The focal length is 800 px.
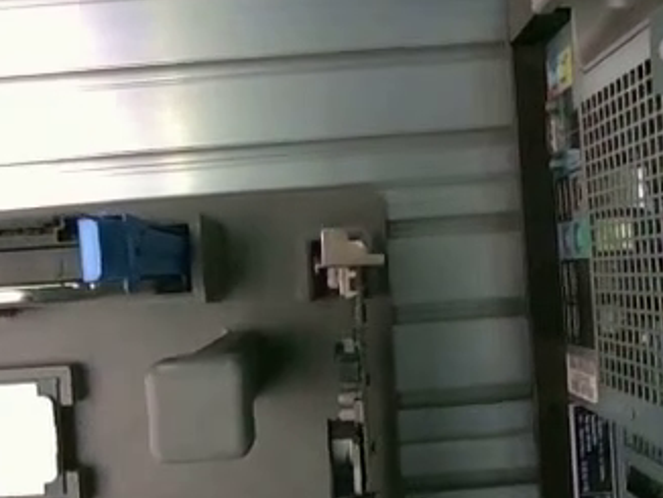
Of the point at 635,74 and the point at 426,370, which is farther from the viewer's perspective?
the point at 426,370

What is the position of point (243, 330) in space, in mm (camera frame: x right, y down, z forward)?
(-40, 37, 365)

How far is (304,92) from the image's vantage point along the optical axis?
0.372 metres

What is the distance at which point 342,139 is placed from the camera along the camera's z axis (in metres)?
0.372

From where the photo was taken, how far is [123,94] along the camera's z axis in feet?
1.223

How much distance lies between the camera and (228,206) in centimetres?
36.8

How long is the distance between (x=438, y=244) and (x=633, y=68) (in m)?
0.131

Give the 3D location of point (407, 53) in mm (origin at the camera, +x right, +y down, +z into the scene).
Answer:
(35, -89, 372)

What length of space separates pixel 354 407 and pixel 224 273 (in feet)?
0.352

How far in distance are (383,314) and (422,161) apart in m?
0.072

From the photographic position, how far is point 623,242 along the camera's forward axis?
0.927 feet

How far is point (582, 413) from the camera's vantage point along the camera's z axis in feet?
1.160

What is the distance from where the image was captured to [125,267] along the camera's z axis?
0.220 metres

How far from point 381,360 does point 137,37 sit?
18.6 centimetres

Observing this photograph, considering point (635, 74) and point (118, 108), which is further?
point (118, 108)

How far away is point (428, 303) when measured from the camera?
0.370m

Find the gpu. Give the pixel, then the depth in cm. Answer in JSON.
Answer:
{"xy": [348, 397], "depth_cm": 29.4}
